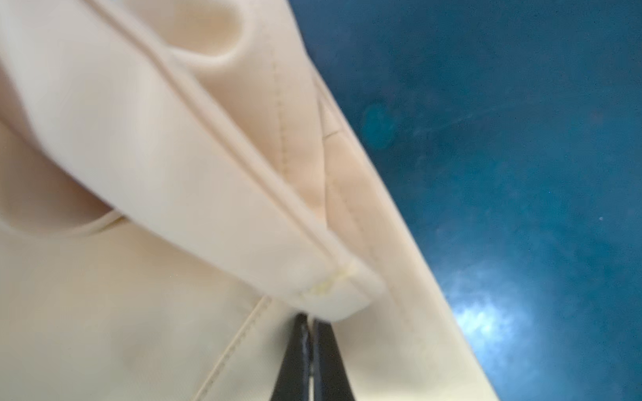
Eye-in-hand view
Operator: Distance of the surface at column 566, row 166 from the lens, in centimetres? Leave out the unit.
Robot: 9
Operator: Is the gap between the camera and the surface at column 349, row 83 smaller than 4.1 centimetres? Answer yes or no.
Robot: no
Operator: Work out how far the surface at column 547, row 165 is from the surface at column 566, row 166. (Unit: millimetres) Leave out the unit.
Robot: 5
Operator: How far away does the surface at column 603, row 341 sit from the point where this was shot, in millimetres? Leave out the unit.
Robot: 93
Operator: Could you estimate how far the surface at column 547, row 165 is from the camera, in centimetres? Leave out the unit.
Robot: 9
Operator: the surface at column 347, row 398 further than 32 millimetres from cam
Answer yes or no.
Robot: yes
